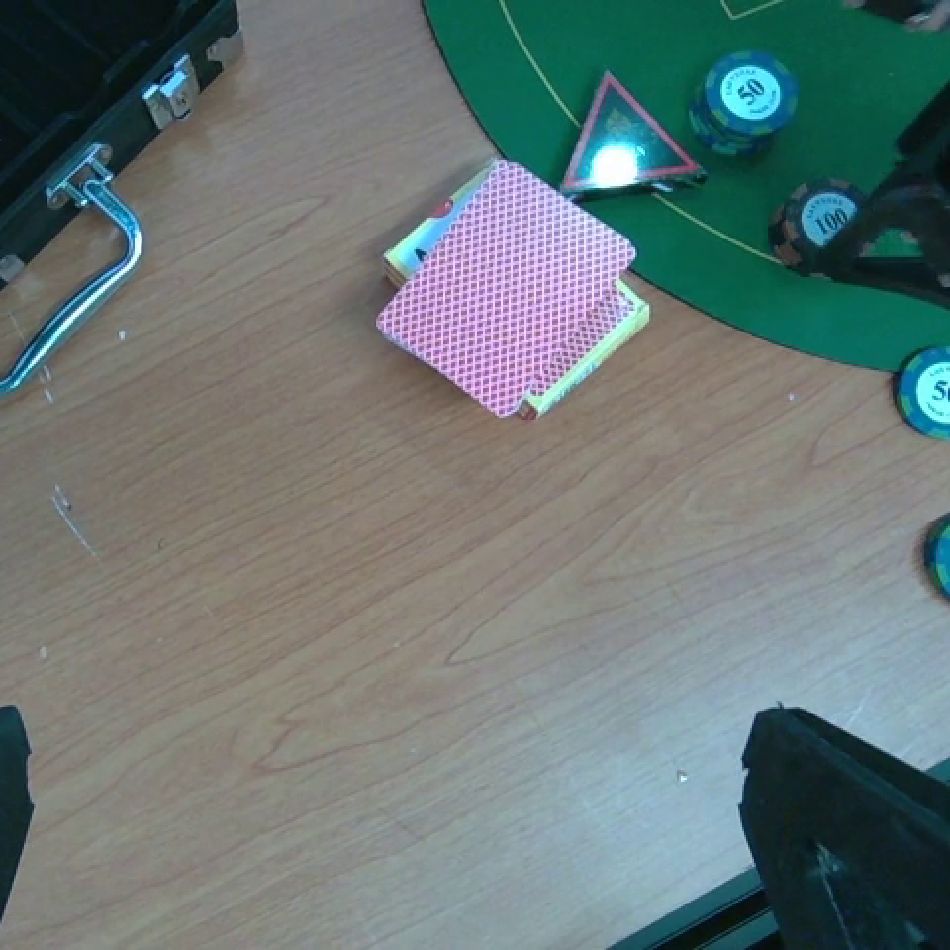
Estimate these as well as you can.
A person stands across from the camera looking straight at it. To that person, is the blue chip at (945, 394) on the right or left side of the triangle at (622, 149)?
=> Left.
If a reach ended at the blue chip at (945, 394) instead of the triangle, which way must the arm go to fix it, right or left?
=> Left.
